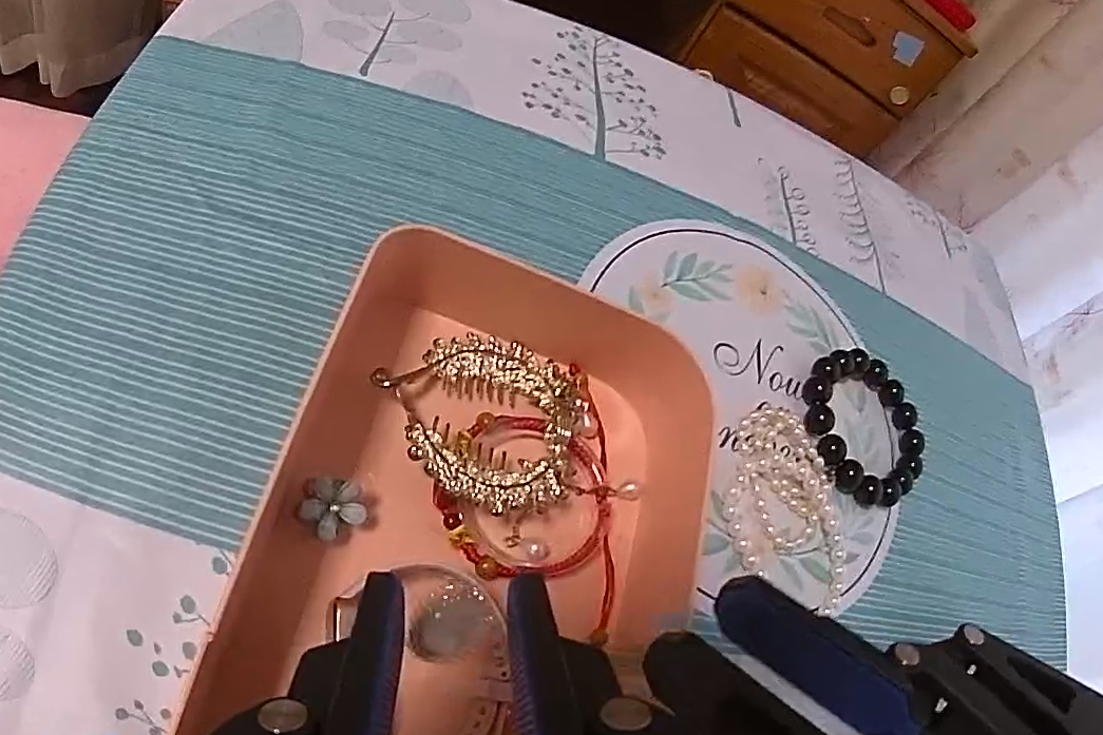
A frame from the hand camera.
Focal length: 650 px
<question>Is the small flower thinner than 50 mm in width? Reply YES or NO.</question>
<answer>YES</answer>
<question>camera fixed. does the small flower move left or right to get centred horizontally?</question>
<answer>right</answer>
